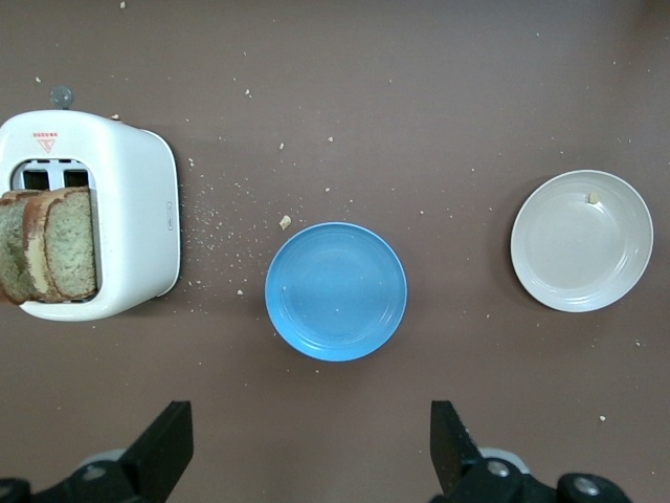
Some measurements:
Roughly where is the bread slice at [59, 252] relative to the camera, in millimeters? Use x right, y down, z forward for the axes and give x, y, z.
-262, -4, 377
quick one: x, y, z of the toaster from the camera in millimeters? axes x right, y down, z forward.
-290, -109, 408
